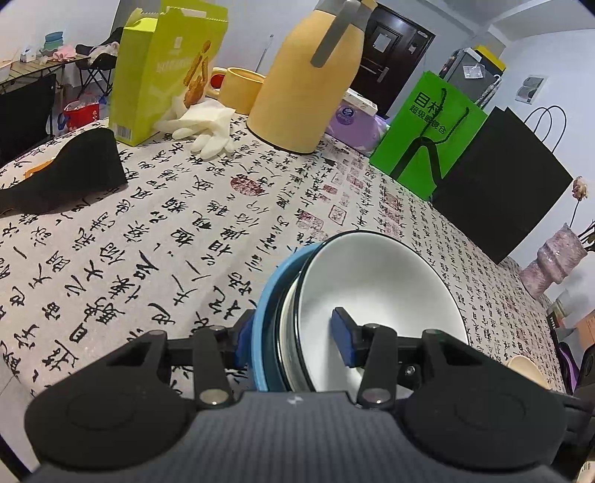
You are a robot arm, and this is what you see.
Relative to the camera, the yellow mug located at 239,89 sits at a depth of 19.3 in.
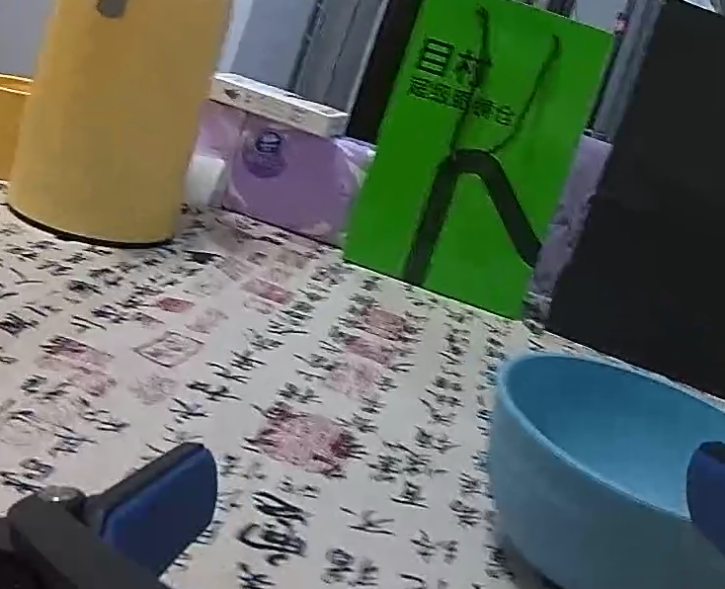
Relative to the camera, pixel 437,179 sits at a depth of 26.5 in.
